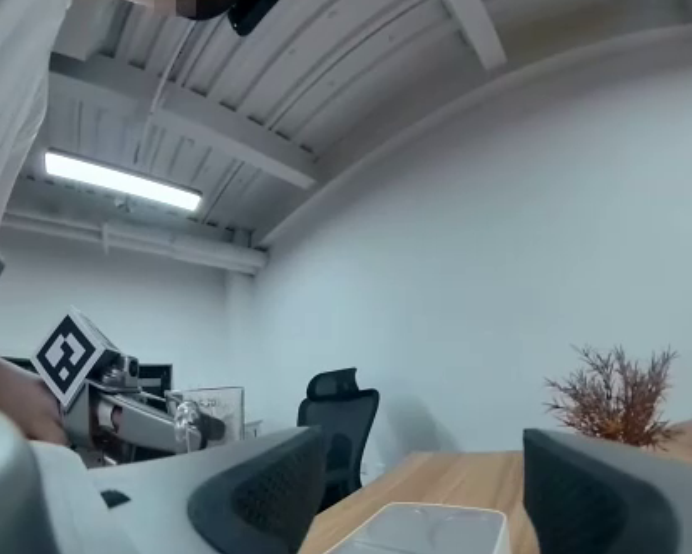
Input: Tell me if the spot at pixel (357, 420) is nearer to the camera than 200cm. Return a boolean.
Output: true
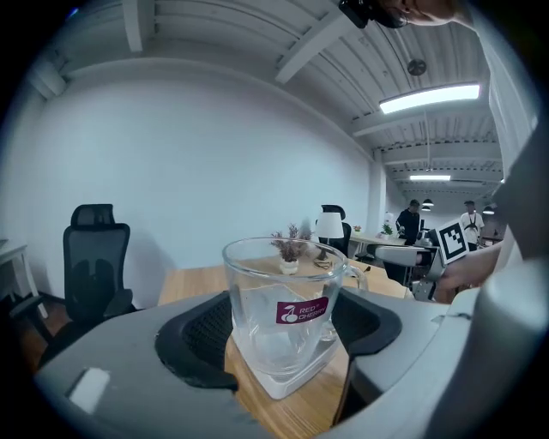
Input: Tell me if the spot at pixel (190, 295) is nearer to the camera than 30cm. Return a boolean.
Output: false
